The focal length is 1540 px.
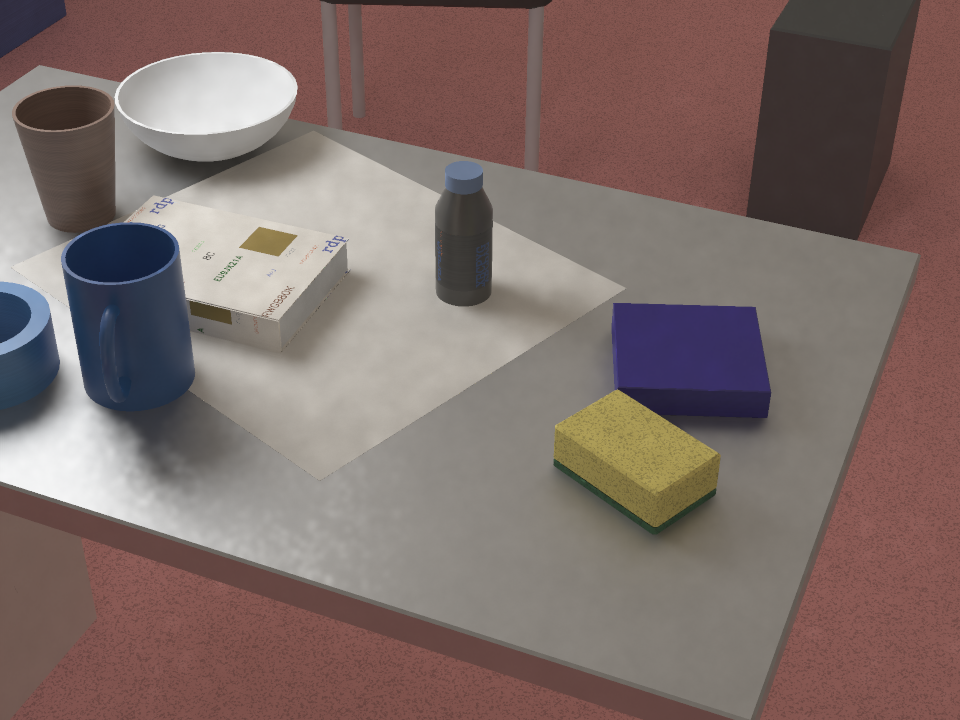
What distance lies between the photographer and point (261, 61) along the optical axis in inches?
59.20

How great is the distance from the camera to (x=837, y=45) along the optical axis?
2.76 metres

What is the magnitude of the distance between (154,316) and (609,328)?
1.186 feet

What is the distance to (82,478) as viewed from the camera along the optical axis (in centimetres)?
108.4

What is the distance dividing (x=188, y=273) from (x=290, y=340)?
0.10 metres

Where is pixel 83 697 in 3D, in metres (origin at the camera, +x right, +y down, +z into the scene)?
(-0.526, 0.448, 2.043)

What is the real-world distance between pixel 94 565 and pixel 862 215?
1.58 m

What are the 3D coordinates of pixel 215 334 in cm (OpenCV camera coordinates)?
(-20.9, -2.0, 121.9)

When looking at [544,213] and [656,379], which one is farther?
[544,213]

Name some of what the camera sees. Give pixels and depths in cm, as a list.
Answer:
- bottle (463, 237): 121.8 cm
- box (691, 359): 115.9 cm

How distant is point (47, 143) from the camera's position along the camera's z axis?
1279mm

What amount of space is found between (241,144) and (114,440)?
0.39 m

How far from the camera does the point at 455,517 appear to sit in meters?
1.05

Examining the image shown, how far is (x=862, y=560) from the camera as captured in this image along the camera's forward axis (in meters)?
2.26

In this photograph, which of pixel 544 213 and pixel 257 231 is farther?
pixel 544 213

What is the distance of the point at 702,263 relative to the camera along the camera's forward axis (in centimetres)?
131.3

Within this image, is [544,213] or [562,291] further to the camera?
[544,213]

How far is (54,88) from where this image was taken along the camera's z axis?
133.4 centimetres
